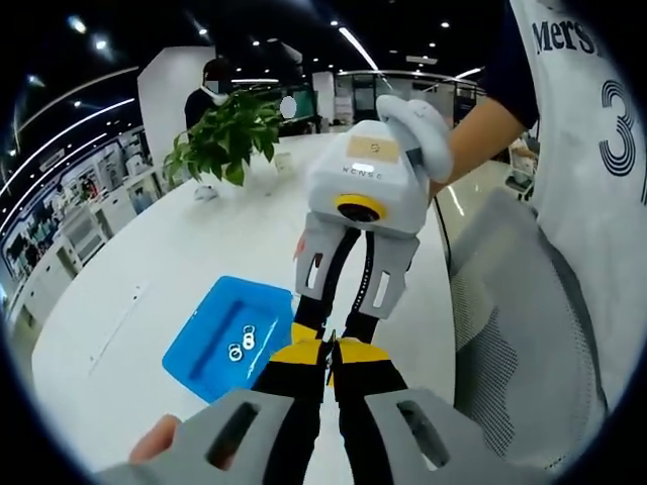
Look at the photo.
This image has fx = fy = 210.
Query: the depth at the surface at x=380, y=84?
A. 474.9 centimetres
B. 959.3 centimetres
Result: A
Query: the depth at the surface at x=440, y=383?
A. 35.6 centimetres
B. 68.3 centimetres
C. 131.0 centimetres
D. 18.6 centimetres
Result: D
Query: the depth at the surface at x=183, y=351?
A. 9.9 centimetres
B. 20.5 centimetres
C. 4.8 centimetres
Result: B
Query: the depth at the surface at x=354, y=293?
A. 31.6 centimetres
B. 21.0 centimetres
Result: A
